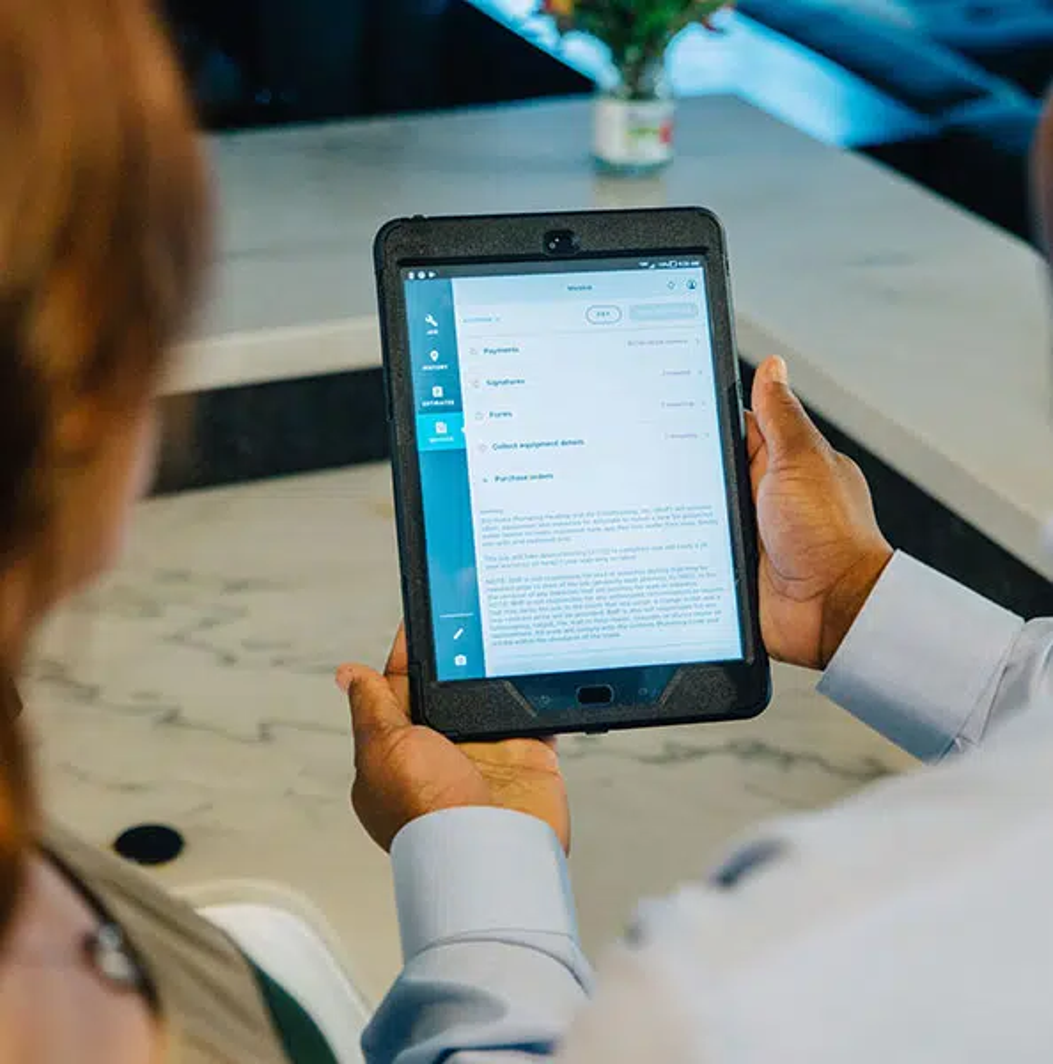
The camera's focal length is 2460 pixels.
[request] What is the depth value of the spot at pixel (892, 692)?
A: 1.042 meters B: 0.684 meters
[reply] A
[request] The spot at pixel (178, 490) closer than the spot at pixel (465, 364)?
A: No B: Yes
[reply] A
[request] Depth reading at the spot at pixel (241, 862)?
A: 0.663 meters B: 1.897 meters C: 1.121 meters
[reply] C
[request] Any idea how far the tablet located at (571, 472) is from the spot at pixel (178, 490)?
A: 0.267 meters B: 0.163 meters C: 0.437 meters
[reply] C
[request] Find the distance between the tablet located at (571, 472) and the camera.
A: 0.667 meters B: 0.424 meters C: 0.270 meters D: 1.049 meters
[reply] D
